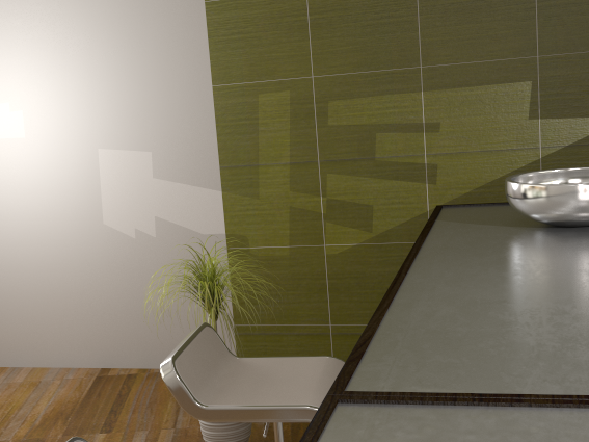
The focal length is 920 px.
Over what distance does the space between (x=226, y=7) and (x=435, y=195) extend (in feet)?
4.52

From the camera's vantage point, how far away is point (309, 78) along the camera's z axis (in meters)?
4.55

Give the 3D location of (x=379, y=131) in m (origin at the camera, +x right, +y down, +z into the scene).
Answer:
(0.41, -0.43, 4.52)

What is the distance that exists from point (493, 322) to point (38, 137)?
4022 millimetres

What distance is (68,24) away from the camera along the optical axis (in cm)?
480

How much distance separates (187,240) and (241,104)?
77 centimetres

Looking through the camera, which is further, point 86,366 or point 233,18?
point 86,366

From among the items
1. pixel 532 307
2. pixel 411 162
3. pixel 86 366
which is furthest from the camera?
pixel 86 366

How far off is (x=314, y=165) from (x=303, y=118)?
242 mm

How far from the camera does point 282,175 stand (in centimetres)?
467

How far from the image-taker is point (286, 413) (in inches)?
85.3

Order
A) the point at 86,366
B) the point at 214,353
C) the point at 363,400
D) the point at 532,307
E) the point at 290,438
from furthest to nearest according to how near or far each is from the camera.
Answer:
the point at 86,366
the point at 290,438
the point at 214,353
the point at 532,307
the point at 363,400

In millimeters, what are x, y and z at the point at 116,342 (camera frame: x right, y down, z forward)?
(-986, 674, 5040)

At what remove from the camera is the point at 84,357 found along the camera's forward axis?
16.7ft

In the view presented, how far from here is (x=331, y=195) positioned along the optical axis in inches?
182

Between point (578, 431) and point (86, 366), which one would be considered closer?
point (578, 431)

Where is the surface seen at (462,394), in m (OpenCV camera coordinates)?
(0.19, 0.19, 1.04)

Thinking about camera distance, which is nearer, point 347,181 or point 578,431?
point 578,431

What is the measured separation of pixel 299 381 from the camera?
234 cm

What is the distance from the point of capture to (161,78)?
4.73 m

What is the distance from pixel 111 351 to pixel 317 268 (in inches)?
50.4

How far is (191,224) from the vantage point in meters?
4.82

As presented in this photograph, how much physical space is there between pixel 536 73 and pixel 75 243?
2.53m
